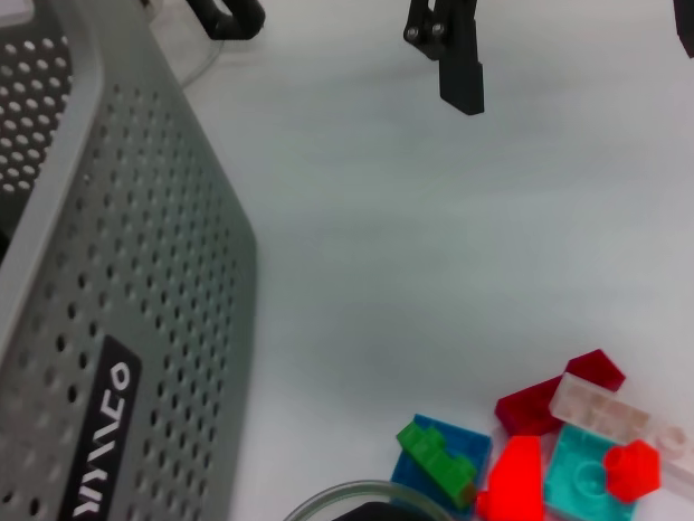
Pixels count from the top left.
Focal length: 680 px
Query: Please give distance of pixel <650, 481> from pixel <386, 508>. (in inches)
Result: About 3.6 inches, straight-line.
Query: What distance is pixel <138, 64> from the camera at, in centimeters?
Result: Roughly 24.3 centimeters.
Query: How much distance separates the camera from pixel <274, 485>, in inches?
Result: That's 11.0 inches.
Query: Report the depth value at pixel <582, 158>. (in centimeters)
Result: Around 33.8 centimeters.
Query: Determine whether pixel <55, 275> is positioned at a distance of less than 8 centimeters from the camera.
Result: nope
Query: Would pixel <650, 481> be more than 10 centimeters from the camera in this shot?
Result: yep
